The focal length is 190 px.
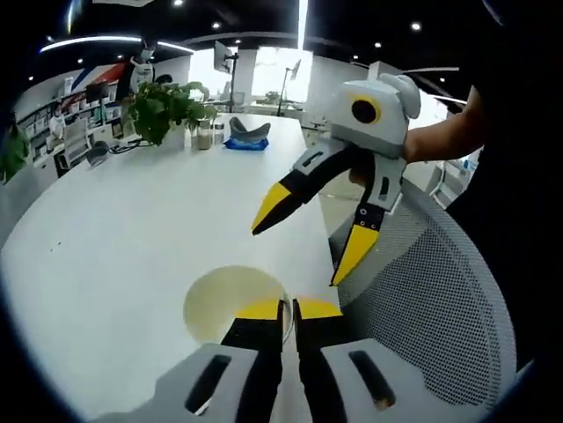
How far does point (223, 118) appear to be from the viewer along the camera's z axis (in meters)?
1.355

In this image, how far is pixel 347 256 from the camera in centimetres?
12.6

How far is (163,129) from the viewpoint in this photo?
53.9 centimetres

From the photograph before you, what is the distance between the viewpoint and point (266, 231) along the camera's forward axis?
0.342 metres

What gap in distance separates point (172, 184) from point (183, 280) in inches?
12.08

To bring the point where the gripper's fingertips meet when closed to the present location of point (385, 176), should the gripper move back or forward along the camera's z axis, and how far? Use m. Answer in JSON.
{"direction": "forward", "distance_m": 0.025}

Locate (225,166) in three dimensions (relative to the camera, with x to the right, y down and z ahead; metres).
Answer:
(-0.188, -0.138, 0.550)

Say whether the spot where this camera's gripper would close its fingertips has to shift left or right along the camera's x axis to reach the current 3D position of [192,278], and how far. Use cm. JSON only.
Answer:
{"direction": "left", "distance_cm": 13.3}

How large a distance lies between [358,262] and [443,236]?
15.6cm

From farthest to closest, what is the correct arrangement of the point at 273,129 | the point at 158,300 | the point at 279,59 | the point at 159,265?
the point at 279,59 → the point at 273,129 → the point at 159,265 → the point at 158,300

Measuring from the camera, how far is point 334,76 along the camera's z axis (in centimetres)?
430.3

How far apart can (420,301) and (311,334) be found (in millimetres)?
199

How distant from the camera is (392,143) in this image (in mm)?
140

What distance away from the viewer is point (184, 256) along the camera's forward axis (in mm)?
261

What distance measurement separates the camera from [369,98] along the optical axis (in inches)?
4.82

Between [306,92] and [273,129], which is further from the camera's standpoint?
[306,92]

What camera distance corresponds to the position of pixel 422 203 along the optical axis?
212 millimetres

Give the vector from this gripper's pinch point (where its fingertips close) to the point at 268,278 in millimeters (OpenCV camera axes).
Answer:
(-10, -2, 4)

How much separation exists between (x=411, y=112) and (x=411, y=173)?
8.849ft

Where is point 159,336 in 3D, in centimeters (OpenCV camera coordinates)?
(-15.4, 15.3, 14.8)

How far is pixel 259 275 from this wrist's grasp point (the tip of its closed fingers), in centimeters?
1.8

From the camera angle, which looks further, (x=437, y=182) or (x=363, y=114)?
(x=437, y=182)

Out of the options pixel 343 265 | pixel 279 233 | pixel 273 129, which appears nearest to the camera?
pixel 343 265

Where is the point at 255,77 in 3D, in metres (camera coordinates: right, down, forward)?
(-0.908, -4.026, 4.484)

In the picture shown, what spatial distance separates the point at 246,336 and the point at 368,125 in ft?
0.580
